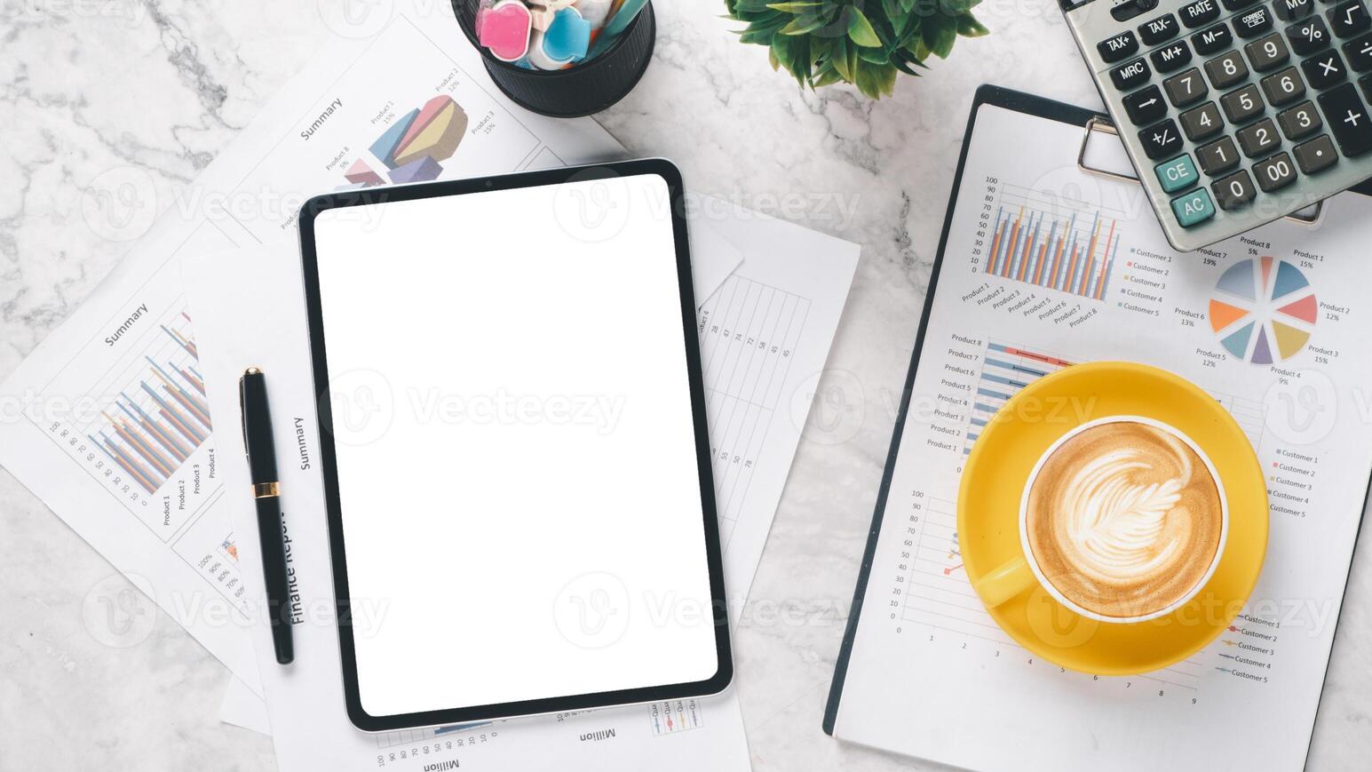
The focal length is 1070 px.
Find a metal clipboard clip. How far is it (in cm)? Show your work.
Pixel: (1122, 177)
Opposite edges: (1082, 143), (1317, 220)
Apparent size = sqrt((1317 - 1082)**2 + (220 - 143)**2) = 247 px
Actual size ~ 11.7 cm
Distance = focal length * actual size / apparent size = 1070 * 11.7 / 247 = 50.7 cm
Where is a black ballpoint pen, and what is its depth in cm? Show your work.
Pixel: (266, 507)
Opposite edges: (251, 369), (285, 662)
Apparent size = sqrt((285 - 251)**2 + (662 - 369)**2) = 295 px
Actual size ~ 13.8 cm
Distance = focal length * actual size / apparent size = 1070 * 13.8 / 295 = 50.1 cm
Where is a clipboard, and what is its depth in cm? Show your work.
Pixel: (910, 555)
Opposite edges: (953, 760), (1108, 123)
Apparent size = sqrt((1108 - 953)**2 + (760 - 123)**2) = 656 px
Actual size ~ 31.0 cm
Distance = focal length * actual size / apparent size = 1070 * 31.0 / 656 = 50.6 cm
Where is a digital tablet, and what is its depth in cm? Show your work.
Pixel: (514, 447)
Opposite edges: (491, 179), (542, 712)
Apparent size = sqrt((542 - 491)**2 + (712 - 179)**2) = 535 px
Actual size ~ 25.0 cm
Distance = focal length * actual size / apparent size = 1070 * 25.0 / 535 = 50.0 cm
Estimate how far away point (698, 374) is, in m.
0.505
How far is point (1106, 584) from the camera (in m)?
0.447
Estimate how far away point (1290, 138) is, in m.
0.473
